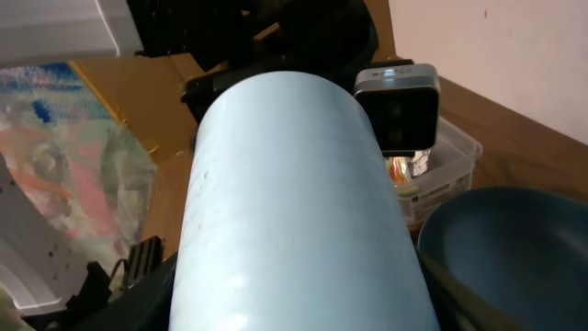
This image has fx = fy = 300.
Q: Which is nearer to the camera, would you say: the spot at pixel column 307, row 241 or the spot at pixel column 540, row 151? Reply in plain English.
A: Comparing the spot at pixel column 307, row 241 and the spot at pixel column 540, row 151, the smaller distance from the camera belongs to the spot at pixel column 307, row 241.
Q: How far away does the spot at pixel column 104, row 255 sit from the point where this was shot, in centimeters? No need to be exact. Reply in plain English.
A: From the lens, the spot at pixel column 104, row 255 is about 109 cm away.
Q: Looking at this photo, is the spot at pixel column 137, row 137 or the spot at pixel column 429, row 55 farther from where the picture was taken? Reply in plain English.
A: Ranking the spot at pixel column 137, row 137 and the spot at pixel column 429, row 55 by depth, the farther comes out as the spot at pixel column 137, row 137.
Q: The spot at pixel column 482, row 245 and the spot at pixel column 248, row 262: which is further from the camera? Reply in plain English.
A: Of the two, the spot at pixel column 482, row 245 and the spot at pixel column 248, row 262, the farther is the spot at pixel column 482, row 245.
